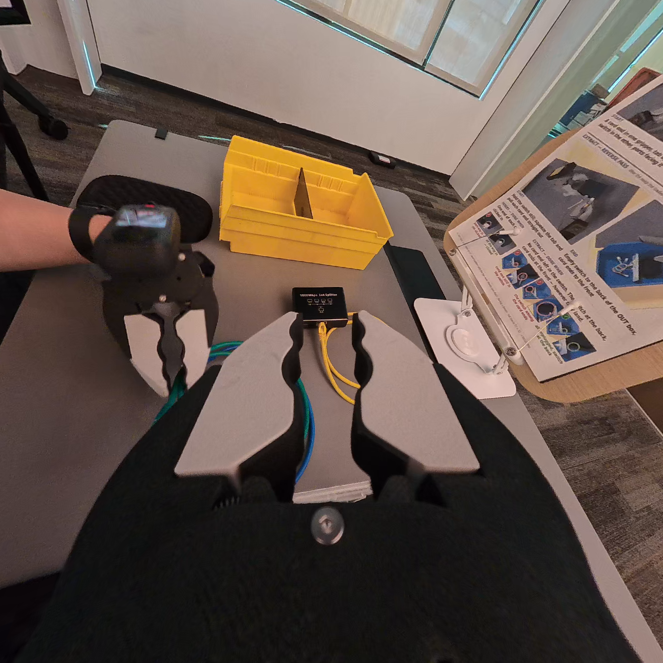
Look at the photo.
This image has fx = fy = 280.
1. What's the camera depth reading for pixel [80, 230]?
about 29.8cm
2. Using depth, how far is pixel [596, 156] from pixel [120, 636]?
about 55.6cm
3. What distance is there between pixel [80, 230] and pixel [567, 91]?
about 388.3cm
